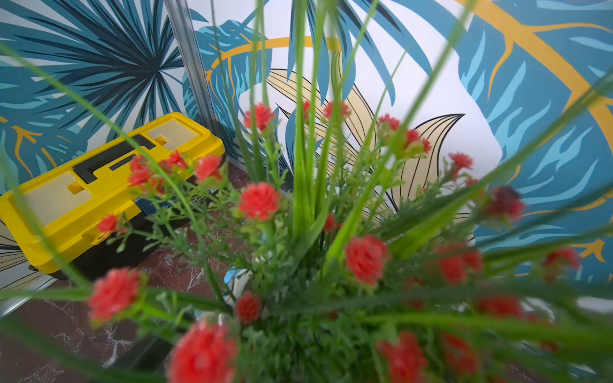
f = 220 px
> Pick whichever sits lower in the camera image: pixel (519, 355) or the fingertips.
Pixel (519, 355)
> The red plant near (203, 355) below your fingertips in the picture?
Yes
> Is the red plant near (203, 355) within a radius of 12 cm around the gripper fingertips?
Yes
